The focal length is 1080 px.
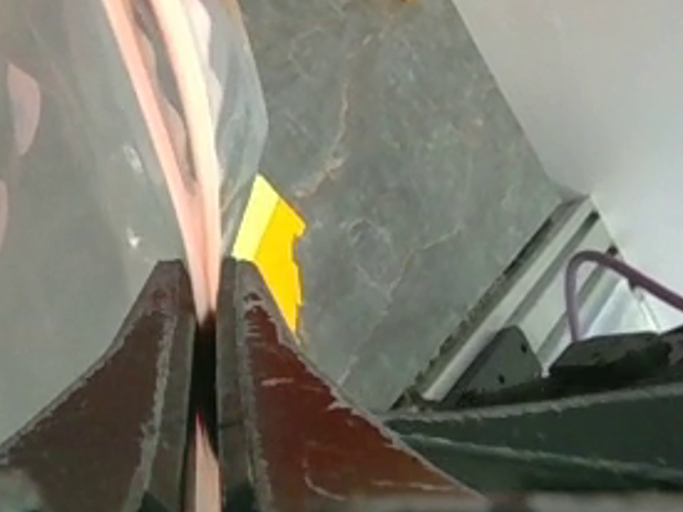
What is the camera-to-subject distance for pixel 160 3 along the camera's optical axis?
0.484 feet

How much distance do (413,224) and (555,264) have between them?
156 millimetres

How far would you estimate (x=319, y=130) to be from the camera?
0.588 meters

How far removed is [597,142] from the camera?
0.817m

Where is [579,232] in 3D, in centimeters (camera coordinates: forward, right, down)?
(80.4, 17.0, -1.9)

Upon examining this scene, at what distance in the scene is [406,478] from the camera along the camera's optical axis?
8.2 centimetres

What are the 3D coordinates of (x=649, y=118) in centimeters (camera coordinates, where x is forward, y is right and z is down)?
(79.3, 21.8, -10.1)

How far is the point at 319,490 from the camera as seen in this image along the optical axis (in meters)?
0.079

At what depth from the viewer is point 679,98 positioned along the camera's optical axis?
0.777 m

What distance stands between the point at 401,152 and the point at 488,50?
8.37 inches

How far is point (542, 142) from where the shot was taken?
32.82 inches

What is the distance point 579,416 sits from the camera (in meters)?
0.213

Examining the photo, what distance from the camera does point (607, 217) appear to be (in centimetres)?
83.7

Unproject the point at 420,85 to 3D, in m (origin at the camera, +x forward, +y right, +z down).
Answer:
(0.697, 0.049, -0.111)
